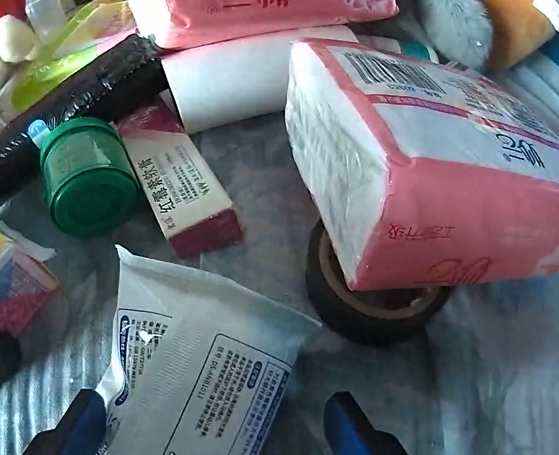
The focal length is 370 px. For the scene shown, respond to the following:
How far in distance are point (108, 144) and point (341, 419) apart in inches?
5.56

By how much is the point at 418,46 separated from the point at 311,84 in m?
0.128

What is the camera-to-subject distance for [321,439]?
11.0 cm

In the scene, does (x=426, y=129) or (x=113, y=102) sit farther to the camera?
(x=113, y=102)

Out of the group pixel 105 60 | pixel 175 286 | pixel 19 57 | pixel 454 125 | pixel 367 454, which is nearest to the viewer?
pixel 367 454

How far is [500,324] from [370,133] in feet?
0.351

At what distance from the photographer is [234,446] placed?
0.308 feet

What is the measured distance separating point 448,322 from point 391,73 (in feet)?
0.311

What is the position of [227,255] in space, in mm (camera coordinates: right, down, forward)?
(-21, 11, 148)

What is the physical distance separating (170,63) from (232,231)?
0.086 meters

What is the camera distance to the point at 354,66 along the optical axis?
0.349 feet

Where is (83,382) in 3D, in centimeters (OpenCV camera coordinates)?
(-7.5, 5.8, 11.8)

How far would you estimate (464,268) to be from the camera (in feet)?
0.350

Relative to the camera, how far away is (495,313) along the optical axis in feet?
0.448

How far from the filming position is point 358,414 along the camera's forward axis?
3.53 inches

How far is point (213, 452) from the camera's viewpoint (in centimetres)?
9.1

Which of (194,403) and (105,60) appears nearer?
(194,403)

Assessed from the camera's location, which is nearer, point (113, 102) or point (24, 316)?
point (24, 316)

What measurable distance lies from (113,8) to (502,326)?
0.335 meters

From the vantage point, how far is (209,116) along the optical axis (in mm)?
168

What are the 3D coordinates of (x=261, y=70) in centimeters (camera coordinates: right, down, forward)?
(-0.6, -7.5, 16.4)

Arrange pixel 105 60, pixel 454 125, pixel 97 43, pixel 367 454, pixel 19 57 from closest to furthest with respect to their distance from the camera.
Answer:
pixel 367 454 < pixel 454 125 < pixel 105 60 < pixel 97 43 < pixel 19 57

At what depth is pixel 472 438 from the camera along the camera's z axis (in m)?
0.109
